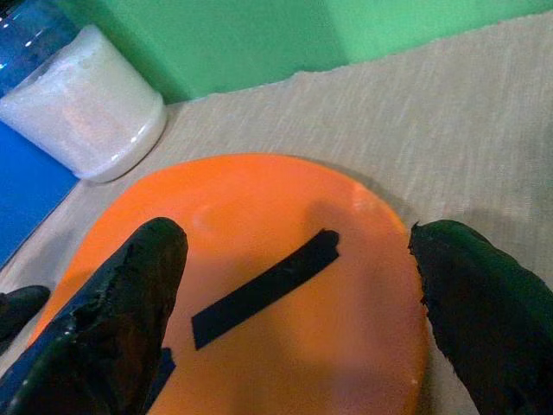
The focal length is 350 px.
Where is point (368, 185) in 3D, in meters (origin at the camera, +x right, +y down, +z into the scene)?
(0.047, -0.009, 0.181)

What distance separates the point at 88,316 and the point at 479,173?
0.519 ft

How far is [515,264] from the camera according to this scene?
71 millimetres

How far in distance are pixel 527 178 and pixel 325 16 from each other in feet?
0.48

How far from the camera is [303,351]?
0.14m

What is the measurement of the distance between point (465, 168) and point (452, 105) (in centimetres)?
4.4

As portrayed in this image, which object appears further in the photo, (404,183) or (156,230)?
(404,183)

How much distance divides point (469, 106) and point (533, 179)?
0.05 m

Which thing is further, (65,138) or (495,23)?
(65,138)

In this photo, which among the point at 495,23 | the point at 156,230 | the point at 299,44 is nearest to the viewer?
the point at 156,230

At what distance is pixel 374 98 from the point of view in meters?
0.22

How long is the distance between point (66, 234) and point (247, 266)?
0.820ft

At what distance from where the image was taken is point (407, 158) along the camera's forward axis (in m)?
0.18

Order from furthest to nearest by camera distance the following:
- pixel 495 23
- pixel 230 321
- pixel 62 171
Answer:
pixel 62 171 > pixel 495 23 > pixel 230 321

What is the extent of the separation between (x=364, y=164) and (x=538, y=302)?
13.5cm

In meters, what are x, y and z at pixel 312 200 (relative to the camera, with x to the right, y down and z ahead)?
(0.019, -0.002, 0.184)

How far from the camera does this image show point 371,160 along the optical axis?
0.19m

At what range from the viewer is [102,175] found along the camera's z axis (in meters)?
0.33

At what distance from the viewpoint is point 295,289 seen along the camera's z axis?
0.16 metres

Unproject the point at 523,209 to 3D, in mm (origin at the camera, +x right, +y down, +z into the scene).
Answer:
(97, 2, 137)

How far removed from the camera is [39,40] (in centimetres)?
27.3

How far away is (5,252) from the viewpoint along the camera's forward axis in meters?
0.35

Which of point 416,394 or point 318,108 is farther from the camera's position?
point 318,108
